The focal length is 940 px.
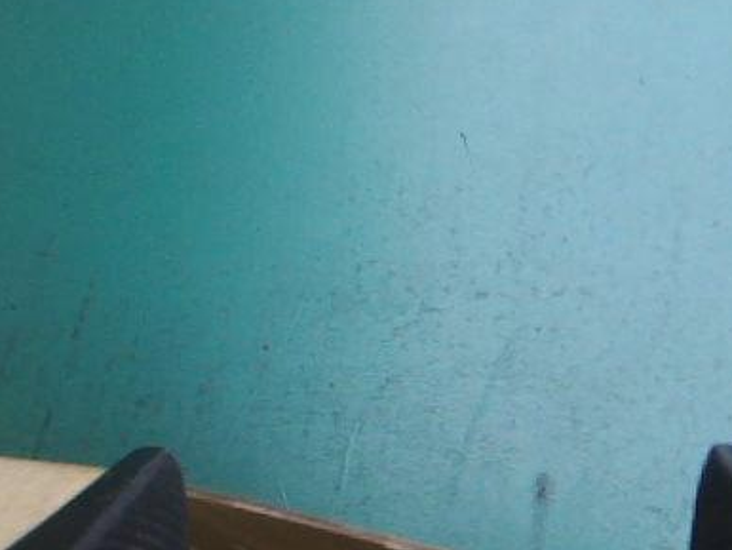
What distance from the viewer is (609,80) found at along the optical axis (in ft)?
1.270

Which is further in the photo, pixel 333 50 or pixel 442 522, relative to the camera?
pixel 333 50

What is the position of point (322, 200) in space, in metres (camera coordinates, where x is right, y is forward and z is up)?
(-0.018, 0.391, 0.031)

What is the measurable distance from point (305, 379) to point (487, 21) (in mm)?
173

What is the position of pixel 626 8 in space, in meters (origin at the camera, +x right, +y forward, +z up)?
(0.111, 0.397, 0.114)

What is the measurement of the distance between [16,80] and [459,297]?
22.8 centimetres

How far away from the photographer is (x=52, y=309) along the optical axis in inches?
15.54

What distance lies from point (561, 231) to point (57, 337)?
207 millimetres

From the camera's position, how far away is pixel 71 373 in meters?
0.384

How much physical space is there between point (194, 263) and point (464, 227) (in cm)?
11.2

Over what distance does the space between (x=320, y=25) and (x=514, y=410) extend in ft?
0.630

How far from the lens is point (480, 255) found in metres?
0.371

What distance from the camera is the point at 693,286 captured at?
352 millimetres

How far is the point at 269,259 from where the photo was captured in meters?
0.386

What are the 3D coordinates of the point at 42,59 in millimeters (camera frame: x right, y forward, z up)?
(-146, 438, 98)

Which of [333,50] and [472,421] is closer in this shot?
[472,421]

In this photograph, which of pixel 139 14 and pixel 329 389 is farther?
pixel 139 14

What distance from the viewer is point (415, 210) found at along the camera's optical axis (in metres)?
0.383

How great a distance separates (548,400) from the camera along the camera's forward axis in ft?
1.138

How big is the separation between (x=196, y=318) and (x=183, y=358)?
17 millimetres

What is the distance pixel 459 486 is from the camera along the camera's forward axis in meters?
0.342
